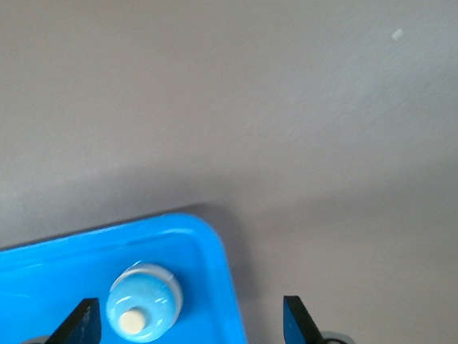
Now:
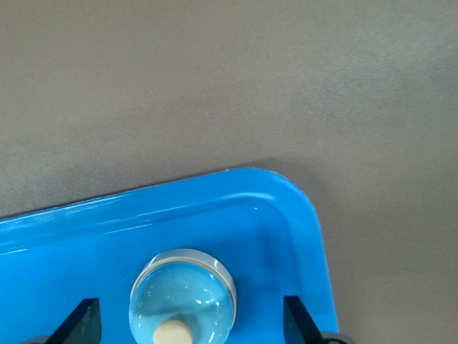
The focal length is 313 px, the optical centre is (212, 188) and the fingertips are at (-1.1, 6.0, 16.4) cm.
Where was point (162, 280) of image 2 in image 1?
[129, 285]
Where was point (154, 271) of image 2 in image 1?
[125, 278]
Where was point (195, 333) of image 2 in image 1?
[146, 318]
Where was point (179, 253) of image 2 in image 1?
[141, 266]
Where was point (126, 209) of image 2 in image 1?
[106, 238]
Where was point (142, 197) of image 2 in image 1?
[116, 231]
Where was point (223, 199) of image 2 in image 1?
[165, 233]
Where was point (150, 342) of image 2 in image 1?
[119, 325]
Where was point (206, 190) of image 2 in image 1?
[154, 227]
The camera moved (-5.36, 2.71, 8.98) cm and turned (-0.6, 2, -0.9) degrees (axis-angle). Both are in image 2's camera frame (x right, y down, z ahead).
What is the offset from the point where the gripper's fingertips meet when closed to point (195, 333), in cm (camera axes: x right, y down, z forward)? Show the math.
Match in image 1: (146, 318)
Lens distortion: small
With the camera's turn undone = (146, 318) rotated by (0.6, -2, 0.9) degrees = (133, 314)
Disparity in x = 133 - 195 = -62 px
Pixels from centre = 133 - 212 = -79 px
Depth = (focal length · move right - pixels from centre · move ahead) / disparity = (313 · (-5.36) - (-79) · 8.98) / (-62) = (-1677.68 - (-709.42)) / (-62) = -968.26 / (-62) = 15.6 cm
Right of the camera = (x - centre x) · depth / focal length = (195 - 212) · 15.6 / 313 = -0.8 cm
Down from the camera = (y - centre y) · depth / focal length = (333 - 188) · 15.6 / 313 = 7.2 cm
Offset = (right, down, depth) - fingertips = (-0.8, 7.2, 15.6) - (-1.1, 6.0, 16.4) = (0.3, 1.2, -0.8) cm
Between the fingers? maybe
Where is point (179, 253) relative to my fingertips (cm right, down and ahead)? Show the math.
Match in image 1: (141, 266)
Lens distortion: small
With the camera's turn undone = (141, 266) rotated by (0.6, -2, 0.9) degrees = (128, 262)
Disparity in x = 128 - 179 = -51 px
Pixels from centre = 128 - 212 = -84 px
Depth = (focal length · move right - pixels from centre · move ahead) / disparity = (313 · (-5.36) - (-84) · 8.98) / (-51) = (-1677.68 - (-754.32)) / (-51) = -923.36 / (-51) = 18.1 cm
Right of the camera = (x - centre x) · depth / focal length = (179 - 212) · 18.1 / 313 = -1.9 cm
Down from the camera = (y - centre y) · depth / focal length = (253 - 188) · 18.1 / 313 = 3.8 cm
Offset = (right, down, depth) - fingertips = (-1.9, 3.8, 18.1) - (-1.1, 6.0, 16.4) = (-0.8, -2.2, 1.7) cm
Between the fingers? no
